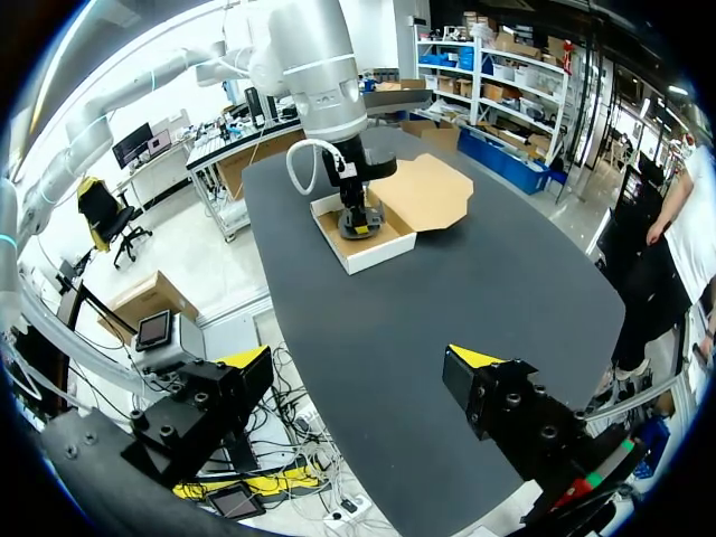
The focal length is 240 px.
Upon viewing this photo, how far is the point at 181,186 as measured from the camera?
2.557 m

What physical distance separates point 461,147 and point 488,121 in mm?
722

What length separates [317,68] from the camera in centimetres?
21.1

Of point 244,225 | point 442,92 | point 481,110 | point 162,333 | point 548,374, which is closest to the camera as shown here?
point 548,374

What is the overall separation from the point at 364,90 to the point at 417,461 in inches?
106.63

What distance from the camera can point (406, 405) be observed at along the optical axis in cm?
27.4

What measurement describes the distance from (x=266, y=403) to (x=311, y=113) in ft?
3.443

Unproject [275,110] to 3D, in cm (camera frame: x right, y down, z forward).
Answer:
(-55.5, -104.0, 121.4)

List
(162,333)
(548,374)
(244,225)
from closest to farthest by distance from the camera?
(548,374) → (162,333) → (244,225)

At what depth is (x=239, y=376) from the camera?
0.244 ft

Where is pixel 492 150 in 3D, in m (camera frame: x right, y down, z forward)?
(1.423, -1.279, 2.016)

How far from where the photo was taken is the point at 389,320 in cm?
35.8

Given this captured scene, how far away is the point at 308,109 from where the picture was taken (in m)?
0.260

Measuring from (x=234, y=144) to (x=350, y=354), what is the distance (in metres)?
1.489

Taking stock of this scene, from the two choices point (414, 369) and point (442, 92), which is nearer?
point (414, 369)

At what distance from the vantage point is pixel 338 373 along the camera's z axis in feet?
1.019

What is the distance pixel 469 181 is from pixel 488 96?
9.130 ft

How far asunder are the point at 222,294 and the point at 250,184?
955mm

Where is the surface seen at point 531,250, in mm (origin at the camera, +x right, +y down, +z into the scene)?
(384, -43, 426)

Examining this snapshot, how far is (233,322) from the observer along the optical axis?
1.132 m

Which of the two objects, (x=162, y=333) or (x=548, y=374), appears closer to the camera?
(x=548, y=374)

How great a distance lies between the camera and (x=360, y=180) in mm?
371
